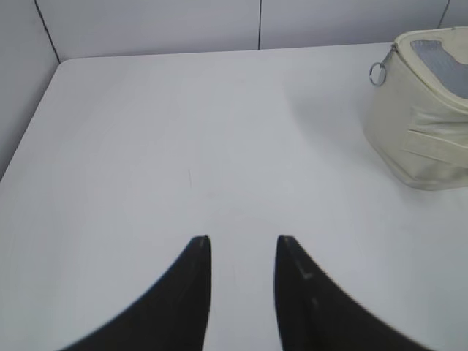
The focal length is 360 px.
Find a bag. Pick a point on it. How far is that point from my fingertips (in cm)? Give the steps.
Where the fingertips would meet: pixel (242, 269), depth ≈ 12.0 cm
Bag: pixel (424, 124), depth ≈ 39.2 cm
Ahead = object depth − fingertip depth = 39.2 − 12.0 = 27.2 cm
Right of the fingertips ≈ 20.3 cm
Down from the fingertips ≈ -7.7 cm
Distance = √(ahead² + right² + down²) = √(27.2² + 20.3² + (-7.7)²) = 34.8 cm
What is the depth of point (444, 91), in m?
0.363
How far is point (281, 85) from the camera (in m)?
0.602
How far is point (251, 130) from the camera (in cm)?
52.4
